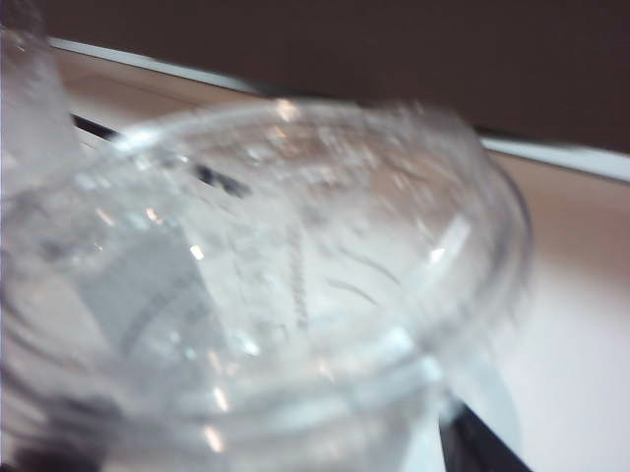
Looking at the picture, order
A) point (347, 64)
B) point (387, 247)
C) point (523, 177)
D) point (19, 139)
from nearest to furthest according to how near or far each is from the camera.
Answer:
point (19, 139)
point (387, 247)
point (523, 177)
point (347, 64)

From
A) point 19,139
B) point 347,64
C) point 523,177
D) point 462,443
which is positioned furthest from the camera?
point 347,64

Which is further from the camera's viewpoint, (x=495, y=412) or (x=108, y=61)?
(x=108, y=61)

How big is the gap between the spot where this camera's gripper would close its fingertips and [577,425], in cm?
11.3

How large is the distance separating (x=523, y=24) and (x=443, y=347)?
0.603ft

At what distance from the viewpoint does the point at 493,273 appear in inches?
8.59

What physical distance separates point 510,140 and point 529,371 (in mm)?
202

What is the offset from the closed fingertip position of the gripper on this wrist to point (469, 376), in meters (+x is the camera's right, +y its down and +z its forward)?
(0.065, 0.016, 0.074)

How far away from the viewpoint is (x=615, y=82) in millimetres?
234

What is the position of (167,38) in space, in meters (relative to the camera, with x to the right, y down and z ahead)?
(-0.163, -0.209, 0.481)

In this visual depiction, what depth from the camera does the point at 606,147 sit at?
25.5 centimetres

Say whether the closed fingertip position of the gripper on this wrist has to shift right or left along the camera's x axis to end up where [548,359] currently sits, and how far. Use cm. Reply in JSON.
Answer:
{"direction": "right", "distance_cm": 9.7}

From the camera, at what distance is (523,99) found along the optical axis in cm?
27.0

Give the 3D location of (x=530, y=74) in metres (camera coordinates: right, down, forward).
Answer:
(0.121, -0.093, 0.260)

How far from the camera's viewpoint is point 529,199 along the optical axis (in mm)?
263

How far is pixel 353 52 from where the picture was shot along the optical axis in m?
0.33

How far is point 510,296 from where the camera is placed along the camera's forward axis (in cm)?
20.2

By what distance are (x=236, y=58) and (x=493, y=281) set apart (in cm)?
32.6

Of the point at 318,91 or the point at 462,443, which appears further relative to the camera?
the point at 318,91

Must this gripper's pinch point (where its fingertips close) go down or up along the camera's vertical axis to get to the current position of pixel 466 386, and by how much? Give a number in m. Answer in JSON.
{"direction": "down", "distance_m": 0.019}

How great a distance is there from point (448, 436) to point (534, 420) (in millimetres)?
83

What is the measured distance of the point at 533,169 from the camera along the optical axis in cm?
29.1

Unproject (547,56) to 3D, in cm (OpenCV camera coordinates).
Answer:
(12.5, -9.8, 24.9)

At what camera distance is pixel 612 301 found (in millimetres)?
194

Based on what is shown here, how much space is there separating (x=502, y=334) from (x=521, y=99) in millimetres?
157

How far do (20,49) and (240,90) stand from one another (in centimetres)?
28.8
